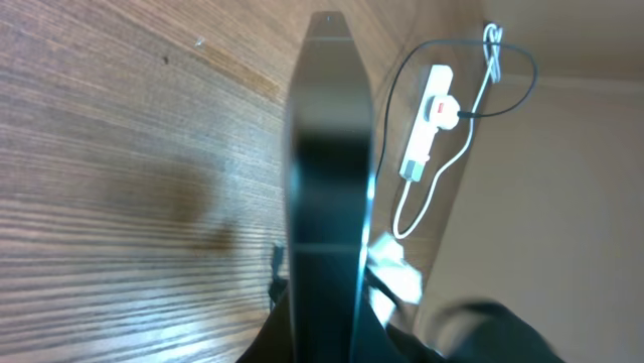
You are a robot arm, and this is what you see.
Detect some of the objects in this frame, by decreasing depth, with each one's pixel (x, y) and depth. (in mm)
- white power strip: [428, 120]; 553 mm
- white plug: [437, 110]; 533 mm

